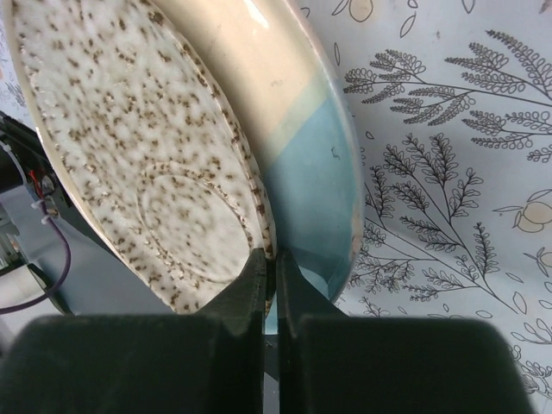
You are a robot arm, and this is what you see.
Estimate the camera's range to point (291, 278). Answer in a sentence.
Measured from the camera, point (291, 278) is 10.4 centimetres away.
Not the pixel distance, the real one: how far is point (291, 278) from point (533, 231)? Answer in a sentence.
A straight line from point (291, 278) to point (533, 231) would be 9.6 centimetres long.
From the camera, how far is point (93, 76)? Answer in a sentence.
Point (93, 76) has a depth from the camera of 14.2 centimetres.
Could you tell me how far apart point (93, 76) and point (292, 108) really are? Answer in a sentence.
Taking depth into account, point (93, 76) and point (292, 108) are 9.3 centimetres apart.
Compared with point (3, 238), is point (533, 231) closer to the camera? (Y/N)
Y
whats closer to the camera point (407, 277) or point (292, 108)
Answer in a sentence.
Out of point (407, 277) and point (292, 108), closest to the camera is point (292, 108).
